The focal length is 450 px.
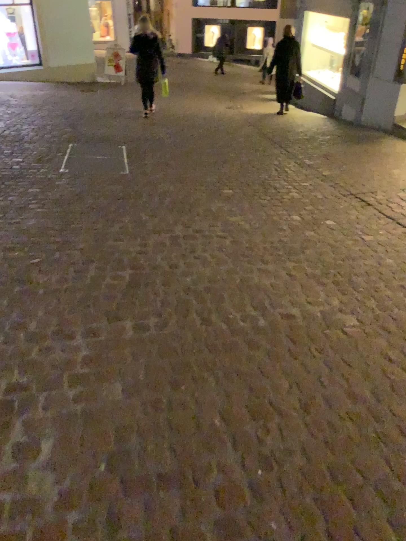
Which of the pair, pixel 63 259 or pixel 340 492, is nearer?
pixel 340 492

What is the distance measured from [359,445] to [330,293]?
3.56 ft

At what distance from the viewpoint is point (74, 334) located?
6.72 feet

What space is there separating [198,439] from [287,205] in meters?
2.68

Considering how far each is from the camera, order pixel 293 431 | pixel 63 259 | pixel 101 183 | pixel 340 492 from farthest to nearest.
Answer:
1. pixel 101 183
2. pixel 63 259
3. pixel 293 431
4. pixel 340 492

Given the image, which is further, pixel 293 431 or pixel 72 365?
pixel 72 365

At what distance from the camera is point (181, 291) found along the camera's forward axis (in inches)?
96.5

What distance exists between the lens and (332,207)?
154 inches

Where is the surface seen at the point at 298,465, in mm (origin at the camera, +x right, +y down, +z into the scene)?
(318, 664, 1481)

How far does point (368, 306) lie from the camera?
244 cm

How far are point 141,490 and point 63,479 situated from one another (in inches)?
9.6

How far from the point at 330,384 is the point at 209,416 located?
55cm

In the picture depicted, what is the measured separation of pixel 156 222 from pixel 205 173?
143 cm

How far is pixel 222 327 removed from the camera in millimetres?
2174

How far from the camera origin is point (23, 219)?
10.6ft

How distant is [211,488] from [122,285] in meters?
1.32

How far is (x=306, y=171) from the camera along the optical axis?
489 cm

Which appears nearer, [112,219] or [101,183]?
[112,219]

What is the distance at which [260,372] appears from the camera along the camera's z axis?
6.20 ft

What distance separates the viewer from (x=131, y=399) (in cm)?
170

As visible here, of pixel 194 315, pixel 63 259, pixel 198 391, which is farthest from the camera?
pixel 63 259

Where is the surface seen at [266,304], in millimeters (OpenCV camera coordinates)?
(343, 212, 2387)

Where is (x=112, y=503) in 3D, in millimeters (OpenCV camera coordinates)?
(-266, 705, 1322)
